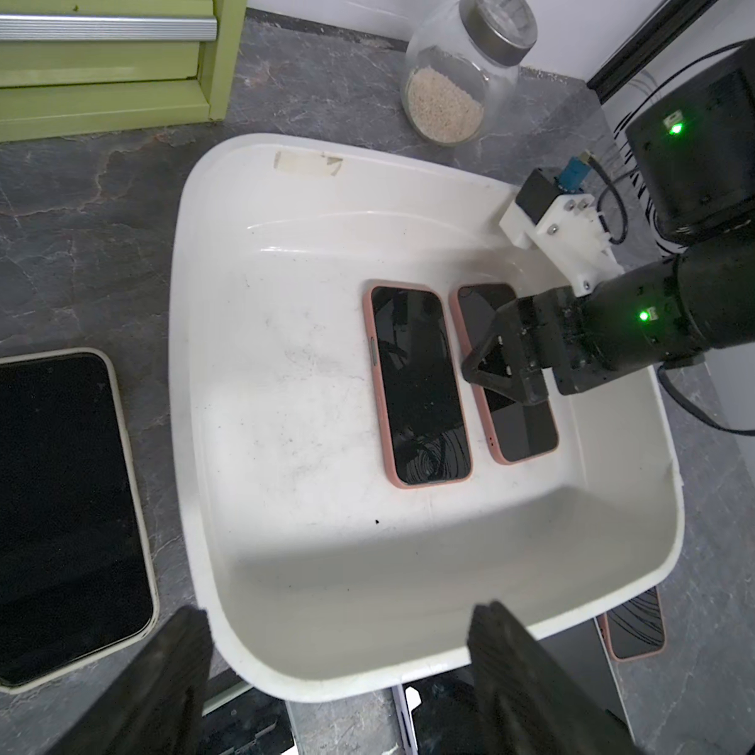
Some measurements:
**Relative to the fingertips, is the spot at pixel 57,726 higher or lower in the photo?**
Lower.

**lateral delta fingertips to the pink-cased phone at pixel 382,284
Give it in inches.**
1.4 in to the right.

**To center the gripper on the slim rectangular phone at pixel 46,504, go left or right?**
Left.

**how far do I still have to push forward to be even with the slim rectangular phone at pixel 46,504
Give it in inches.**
4.1 in.

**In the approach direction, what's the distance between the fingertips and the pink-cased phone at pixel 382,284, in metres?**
0.275 m.

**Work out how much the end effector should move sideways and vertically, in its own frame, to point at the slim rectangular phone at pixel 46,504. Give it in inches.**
5.9 in to the left / 2.5 in down.

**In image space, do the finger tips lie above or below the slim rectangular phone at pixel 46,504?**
Below.

